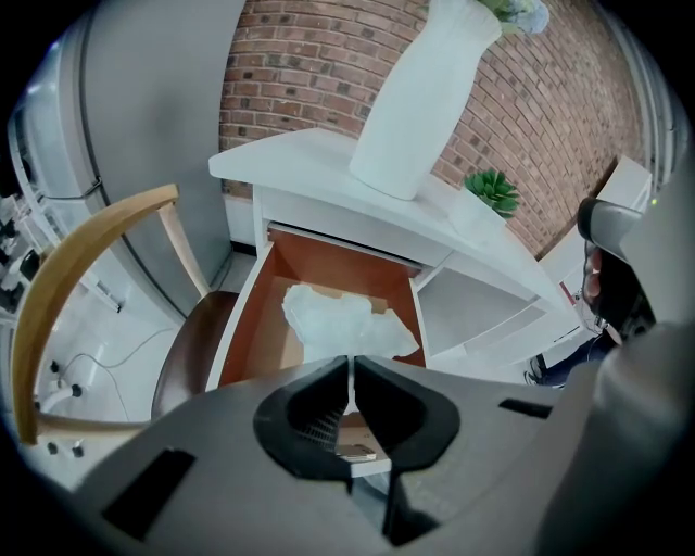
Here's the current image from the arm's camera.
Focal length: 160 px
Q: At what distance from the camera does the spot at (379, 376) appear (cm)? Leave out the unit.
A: 7.8
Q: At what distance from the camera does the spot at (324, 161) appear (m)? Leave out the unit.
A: 0.180
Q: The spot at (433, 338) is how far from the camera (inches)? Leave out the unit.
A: 33.3
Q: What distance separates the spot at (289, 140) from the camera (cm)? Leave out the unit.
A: 21.6
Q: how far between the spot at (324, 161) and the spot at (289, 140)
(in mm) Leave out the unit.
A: 109
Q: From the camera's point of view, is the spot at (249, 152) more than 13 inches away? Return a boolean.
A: false
